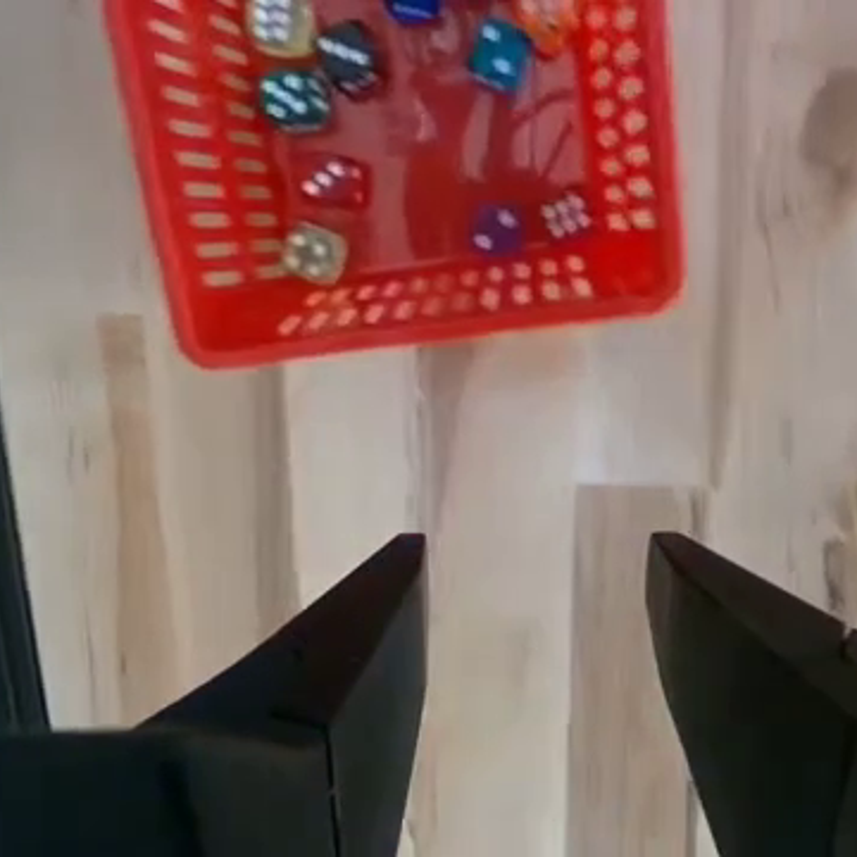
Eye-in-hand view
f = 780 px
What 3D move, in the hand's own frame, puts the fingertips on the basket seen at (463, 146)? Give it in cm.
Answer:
1.4 to the left, 5.3 up, 12.9 forward
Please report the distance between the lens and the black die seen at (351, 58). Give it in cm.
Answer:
19.8
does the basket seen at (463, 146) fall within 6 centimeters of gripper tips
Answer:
no
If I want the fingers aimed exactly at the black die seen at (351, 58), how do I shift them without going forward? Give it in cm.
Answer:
4.3 to the left, 7.5 up
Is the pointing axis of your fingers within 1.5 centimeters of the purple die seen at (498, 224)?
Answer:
no
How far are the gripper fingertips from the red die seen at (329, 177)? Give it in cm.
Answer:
14.0
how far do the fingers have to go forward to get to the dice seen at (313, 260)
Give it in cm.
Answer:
11.8
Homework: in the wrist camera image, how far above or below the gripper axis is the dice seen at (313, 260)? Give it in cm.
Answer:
2.4 up
